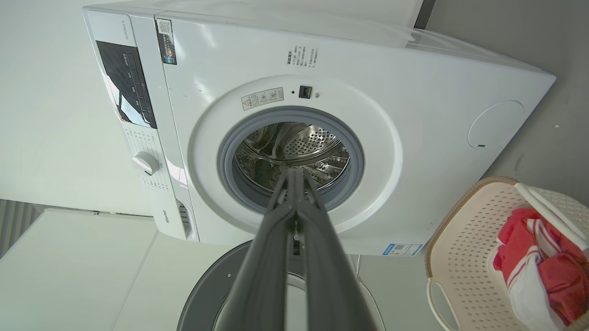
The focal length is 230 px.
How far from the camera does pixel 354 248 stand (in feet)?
2.341

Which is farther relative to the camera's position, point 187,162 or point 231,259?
point 231,259

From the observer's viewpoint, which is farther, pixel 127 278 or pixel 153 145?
pixel 127 278

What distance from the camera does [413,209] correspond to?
1.984ft

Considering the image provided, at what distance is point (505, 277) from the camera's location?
16.76 inches

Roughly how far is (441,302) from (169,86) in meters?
0.692

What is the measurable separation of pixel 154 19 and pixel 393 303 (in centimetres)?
116.2

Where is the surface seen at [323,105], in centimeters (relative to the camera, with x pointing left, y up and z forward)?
(-6.1, 11.2, 43.9)

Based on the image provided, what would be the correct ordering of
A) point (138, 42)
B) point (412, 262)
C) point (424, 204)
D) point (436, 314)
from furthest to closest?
point (412, 262), point (424, 204), point (436, 314), point (138, 42)

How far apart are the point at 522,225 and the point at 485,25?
1.774 feet

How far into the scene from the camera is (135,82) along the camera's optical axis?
400 millimetres

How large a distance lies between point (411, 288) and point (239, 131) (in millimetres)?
831

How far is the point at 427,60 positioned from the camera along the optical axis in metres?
0.370

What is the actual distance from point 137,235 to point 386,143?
46.82 inches

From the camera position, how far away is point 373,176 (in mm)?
549

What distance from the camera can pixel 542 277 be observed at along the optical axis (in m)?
0.329

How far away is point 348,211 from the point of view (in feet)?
2.073

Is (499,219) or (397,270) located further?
(397,270)

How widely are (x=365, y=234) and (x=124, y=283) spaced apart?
3.134ft

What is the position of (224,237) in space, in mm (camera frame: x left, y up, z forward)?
(201, -222, 679)

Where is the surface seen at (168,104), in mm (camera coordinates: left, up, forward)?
(229, 110, 420)

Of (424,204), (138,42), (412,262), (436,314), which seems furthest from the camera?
(412,262)

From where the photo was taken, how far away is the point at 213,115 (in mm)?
444
